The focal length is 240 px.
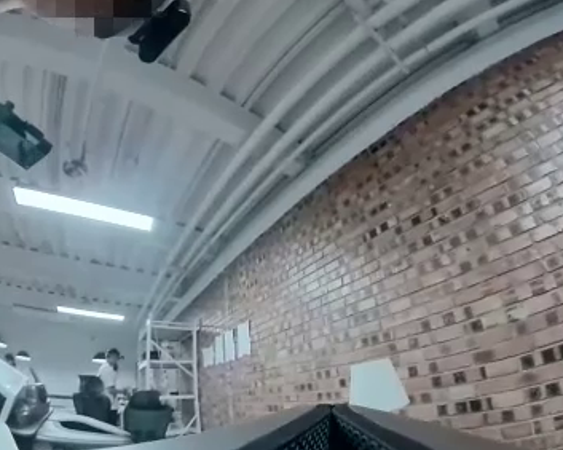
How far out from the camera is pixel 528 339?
48.8 cm

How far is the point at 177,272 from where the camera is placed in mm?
3137

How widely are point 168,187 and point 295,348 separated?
2102mm

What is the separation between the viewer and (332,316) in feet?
4.122

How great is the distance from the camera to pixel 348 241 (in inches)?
53.77

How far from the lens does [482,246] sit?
0.758 m

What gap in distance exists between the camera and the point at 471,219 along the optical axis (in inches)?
32.95

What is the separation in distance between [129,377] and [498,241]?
516.6cm

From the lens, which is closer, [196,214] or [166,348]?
[196,214]

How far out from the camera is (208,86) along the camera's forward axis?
182.0 cm

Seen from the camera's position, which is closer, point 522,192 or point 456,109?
point 522,192

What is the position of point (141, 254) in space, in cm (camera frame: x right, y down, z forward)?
(-209.9, 35.4, 347.4)

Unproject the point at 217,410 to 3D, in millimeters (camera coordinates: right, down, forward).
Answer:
(-737, 1809, 1981)

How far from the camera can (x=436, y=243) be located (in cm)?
93.0

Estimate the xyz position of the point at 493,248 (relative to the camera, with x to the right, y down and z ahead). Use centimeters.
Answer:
(81.5, 4.6, 71.9)

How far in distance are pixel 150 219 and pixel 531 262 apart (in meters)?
2.446

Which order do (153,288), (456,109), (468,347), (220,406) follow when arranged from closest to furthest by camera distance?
(468,347) < (456,109) < (220,406) < (153,288)

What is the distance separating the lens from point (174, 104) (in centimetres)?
161.8

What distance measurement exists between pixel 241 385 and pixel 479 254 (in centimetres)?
198.6

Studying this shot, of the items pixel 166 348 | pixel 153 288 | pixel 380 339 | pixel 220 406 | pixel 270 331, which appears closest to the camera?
pixel 380 339

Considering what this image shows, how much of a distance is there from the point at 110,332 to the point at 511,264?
5.540 metres

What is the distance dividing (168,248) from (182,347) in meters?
1.444

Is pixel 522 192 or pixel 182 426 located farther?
pixel 182 426
